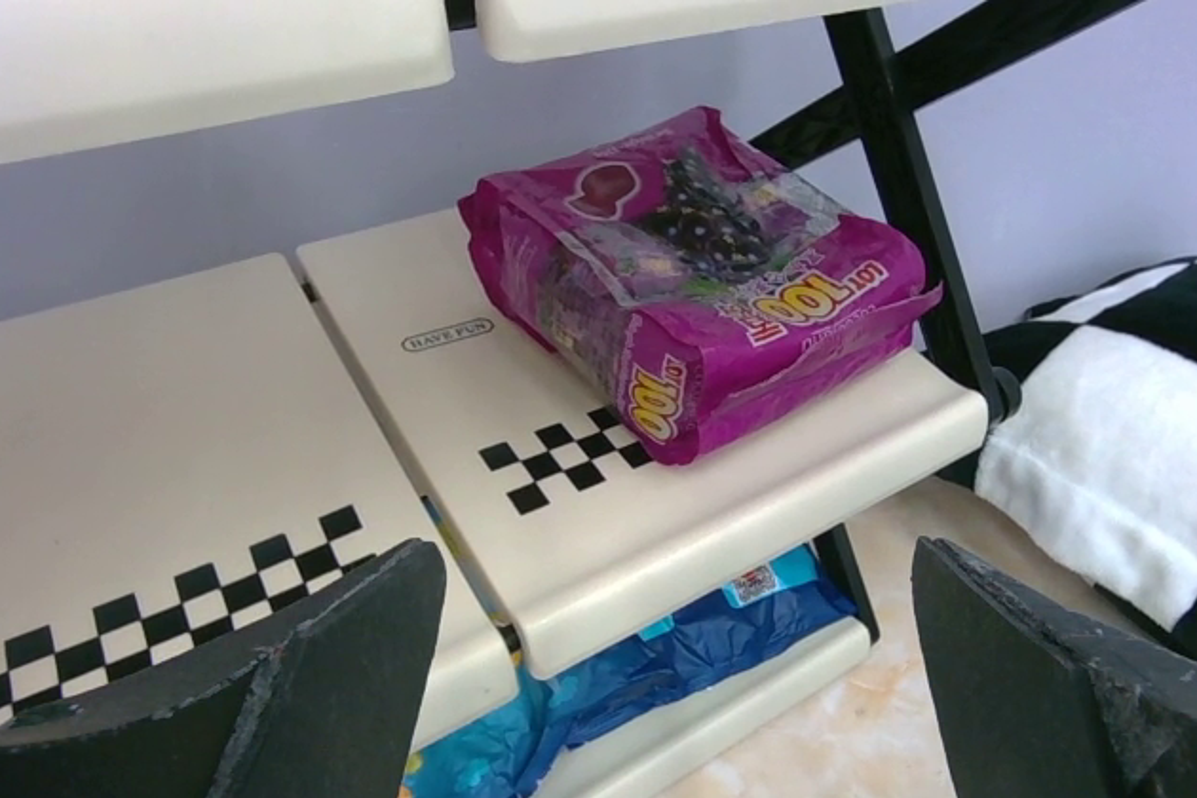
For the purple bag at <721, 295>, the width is 146 mm.
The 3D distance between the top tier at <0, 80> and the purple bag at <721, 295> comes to 241 mm.
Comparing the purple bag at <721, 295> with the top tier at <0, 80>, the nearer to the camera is the top tier.
